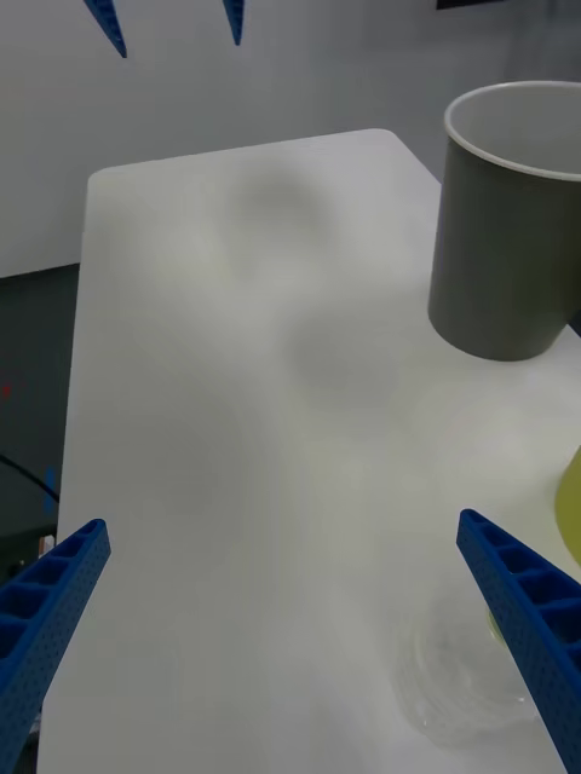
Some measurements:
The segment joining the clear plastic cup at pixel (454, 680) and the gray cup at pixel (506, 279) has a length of 351 mm.
